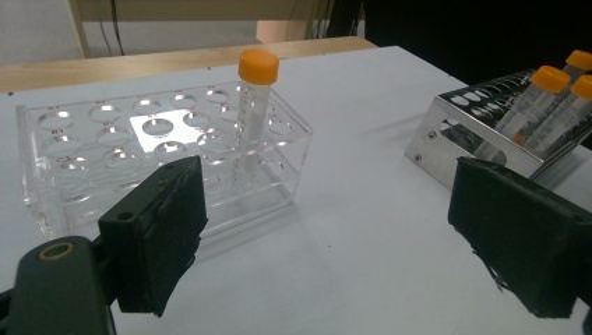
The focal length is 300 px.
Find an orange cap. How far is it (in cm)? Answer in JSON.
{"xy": [260, 62], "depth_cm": 15.5}
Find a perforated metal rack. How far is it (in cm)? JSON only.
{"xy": [467, 109], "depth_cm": 27.4}
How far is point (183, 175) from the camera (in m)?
0.084
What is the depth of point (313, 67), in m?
0.455
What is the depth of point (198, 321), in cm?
17.2
